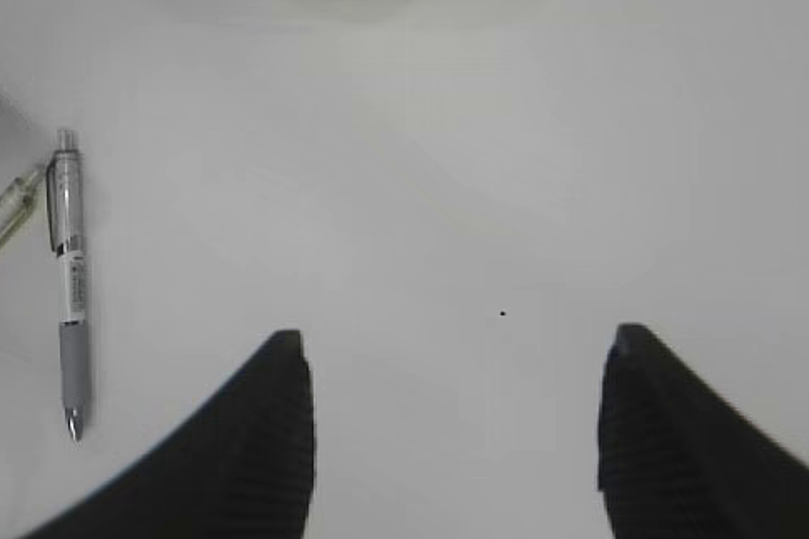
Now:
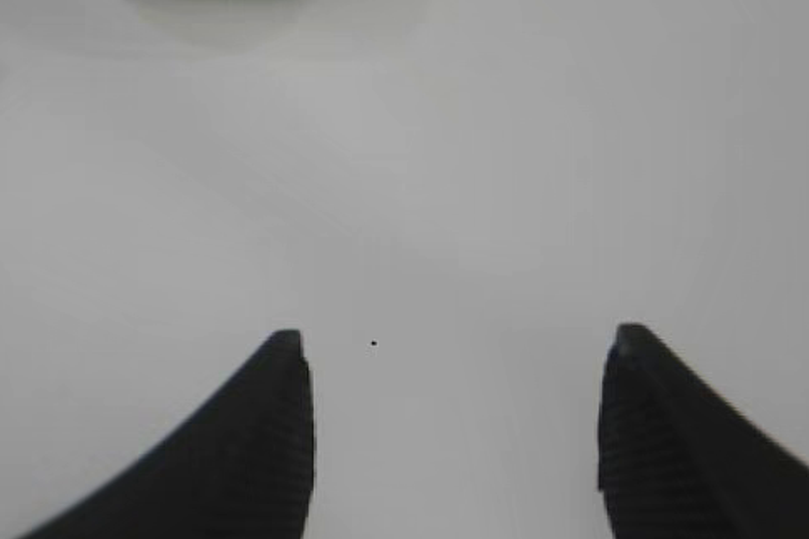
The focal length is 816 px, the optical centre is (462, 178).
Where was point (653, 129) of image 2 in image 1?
[796, 102]
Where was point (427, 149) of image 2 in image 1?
[555, 122]
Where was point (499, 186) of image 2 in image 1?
[629, 161]
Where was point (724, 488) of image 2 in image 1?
on the gripper
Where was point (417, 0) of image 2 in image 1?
out of view
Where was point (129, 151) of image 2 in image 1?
[266, 123]
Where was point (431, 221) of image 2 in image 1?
[558, 195]
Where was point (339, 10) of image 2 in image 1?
out of view
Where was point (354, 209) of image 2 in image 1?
[480, 182]
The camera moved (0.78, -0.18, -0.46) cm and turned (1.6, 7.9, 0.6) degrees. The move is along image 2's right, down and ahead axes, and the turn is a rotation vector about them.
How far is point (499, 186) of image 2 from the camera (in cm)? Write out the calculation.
Match in image 1: (629, 161)
Lens distortion: small
Without the rotation = (629, 161) rotated by (-1.6, -7.9, -0.6) degrees = (514, 183)
Parallax in x = 514 − 499 = 15 px
Pixels from centre = 514 − 462 = 52 px
Depth = (focal length × move right − pixels from centre × move ahead) ÷ parallax = (816 × 0.78 − 52 × (-0.46)) ÷ 15 = (636.48 − (-23.92)) ÷ 15 = 660.4 ÷ 15 = 44.0 cm
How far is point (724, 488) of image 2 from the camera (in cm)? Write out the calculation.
Match in image 1: it moves with the camera, so can't triangulate
Depth ≈ 7.6 cm
